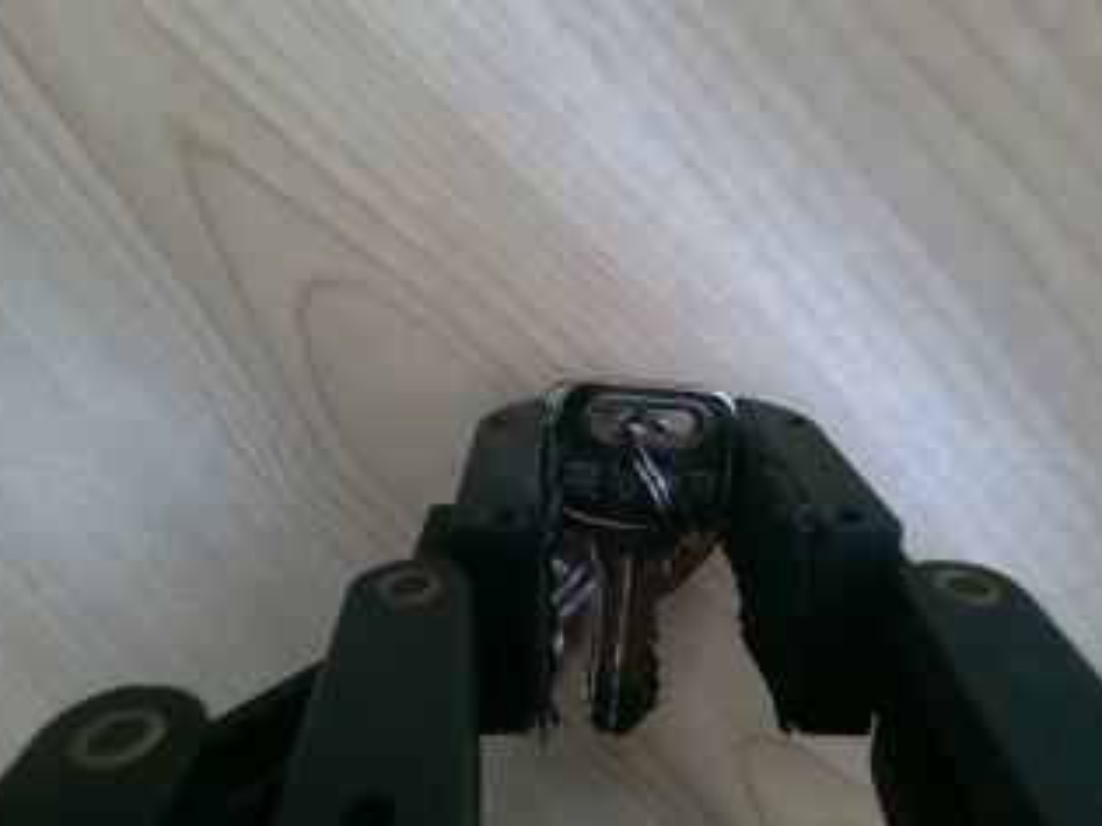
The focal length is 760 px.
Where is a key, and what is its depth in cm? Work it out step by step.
Position in the image: (641, 435)
Edges: (640, 386), (640, 719)
Apparent span = 719 − 386 = 333 px
Real span ≈ 4.2 cm
Depth = focal length × real span / apparent span = 760 × 4.2 / 333 = 9.6 cm
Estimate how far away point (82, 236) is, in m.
0.12
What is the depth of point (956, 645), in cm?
6.2
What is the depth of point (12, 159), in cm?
11.6
